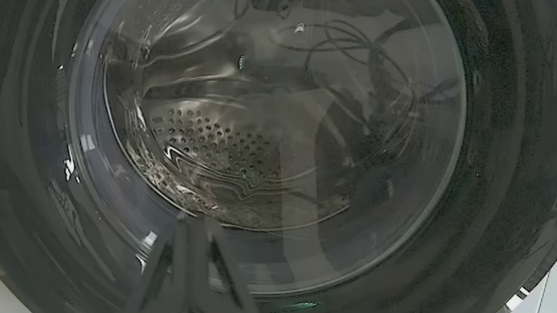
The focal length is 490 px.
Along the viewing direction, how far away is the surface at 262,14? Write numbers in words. thirty-four centimetres
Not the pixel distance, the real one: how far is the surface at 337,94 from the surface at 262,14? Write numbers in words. eight centimetres
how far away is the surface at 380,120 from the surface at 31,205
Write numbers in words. twenty-six centimetres
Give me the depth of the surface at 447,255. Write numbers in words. thirty-seven centimetres
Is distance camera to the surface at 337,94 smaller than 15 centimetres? no
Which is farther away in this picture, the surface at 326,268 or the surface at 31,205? the surface at 326,268
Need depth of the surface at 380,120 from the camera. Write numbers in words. thirty-seven centimetres
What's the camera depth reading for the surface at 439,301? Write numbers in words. thirty-eight centimetres
